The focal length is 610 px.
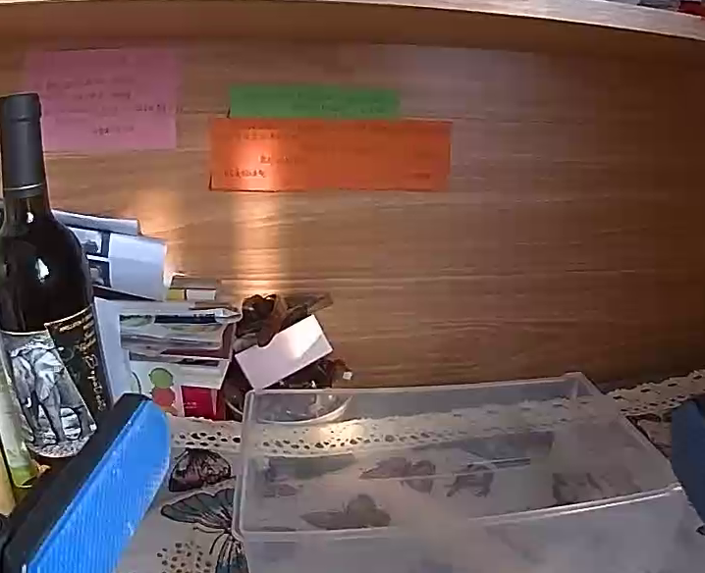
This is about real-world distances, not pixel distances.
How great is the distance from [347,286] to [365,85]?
177 millimetres

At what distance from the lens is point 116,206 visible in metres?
0.491

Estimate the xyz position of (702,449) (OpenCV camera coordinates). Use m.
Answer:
(0.058, 0.029, 0.088)

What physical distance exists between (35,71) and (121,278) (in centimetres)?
21.3

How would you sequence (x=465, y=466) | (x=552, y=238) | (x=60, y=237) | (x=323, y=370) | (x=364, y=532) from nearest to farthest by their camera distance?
(x=364, y=532) → (x=60, y=237) → (x=465, y=466) → (x=323, y=370) → (x=552, y=238)

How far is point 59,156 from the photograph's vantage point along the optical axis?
1.540 feet

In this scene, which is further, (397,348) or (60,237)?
(397,348)

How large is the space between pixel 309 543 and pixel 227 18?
0.992 ft

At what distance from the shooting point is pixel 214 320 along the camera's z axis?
42.7cm

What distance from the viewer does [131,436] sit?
0.100 meters

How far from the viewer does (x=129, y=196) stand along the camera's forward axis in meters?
0.490

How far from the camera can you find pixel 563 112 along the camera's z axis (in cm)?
51.4

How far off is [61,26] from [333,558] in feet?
1.222

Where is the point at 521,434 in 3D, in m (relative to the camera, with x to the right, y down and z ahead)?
(0.143, 0.129, 0.495)

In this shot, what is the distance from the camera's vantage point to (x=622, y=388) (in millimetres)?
544

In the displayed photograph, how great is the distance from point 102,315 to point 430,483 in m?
0.264

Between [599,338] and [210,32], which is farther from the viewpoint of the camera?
[599,338]

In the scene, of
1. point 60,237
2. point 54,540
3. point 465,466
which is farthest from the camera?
point 465,466

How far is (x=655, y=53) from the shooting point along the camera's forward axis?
0.414 meters

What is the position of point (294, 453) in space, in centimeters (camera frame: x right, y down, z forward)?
(-4.6, 12.9, 45.1)

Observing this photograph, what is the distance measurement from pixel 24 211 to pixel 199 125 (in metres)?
0.200

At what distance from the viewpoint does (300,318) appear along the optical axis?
47.6 centimetres

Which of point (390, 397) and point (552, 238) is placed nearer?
point (390, 397)
